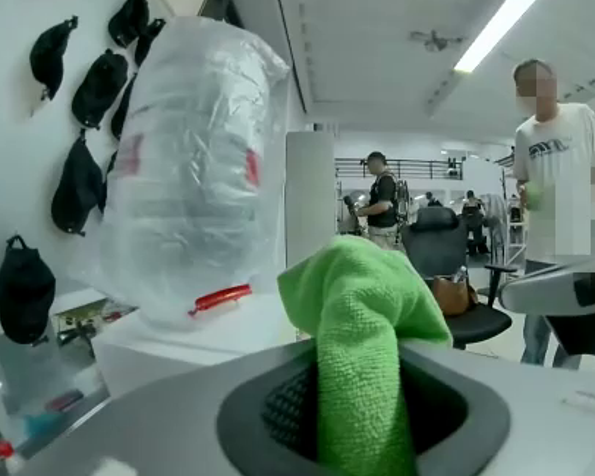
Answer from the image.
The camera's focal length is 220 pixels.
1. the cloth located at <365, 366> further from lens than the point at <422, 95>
No.
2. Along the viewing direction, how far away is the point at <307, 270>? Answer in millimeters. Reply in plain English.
Looks like 113 mm.
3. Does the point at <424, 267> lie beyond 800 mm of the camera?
Yes.
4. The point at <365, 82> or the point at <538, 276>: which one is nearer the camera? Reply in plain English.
The point at <538, 276> is closer to the camera.
